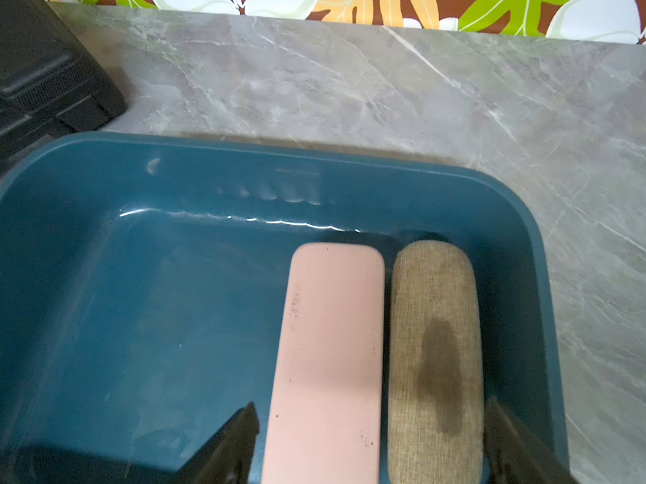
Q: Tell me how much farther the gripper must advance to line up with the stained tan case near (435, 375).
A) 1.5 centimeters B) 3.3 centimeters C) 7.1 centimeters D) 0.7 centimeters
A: C)
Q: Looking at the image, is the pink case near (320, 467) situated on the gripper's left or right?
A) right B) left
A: B)
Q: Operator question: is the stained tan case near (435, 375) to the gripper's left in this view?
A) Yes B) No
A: B)
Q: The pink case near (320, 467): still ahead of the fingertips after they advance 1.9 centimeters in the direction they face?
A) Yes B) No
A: A)
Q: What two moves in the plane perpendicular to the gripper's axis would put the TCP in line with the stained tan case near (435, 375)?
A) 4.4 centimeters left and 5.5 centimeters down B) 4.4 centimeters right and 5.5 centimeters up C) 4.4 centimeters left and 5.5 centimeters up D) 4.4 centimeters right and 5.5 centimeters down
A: D)
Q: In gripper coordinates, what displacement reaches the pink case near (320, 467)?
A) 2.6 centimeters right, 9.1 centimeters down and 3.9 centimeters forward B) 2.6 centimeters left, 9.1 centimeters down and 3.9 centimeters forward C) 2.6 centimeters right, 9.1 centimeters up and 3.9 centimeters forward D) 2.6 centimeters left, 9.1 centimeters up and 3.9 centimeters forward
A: B)
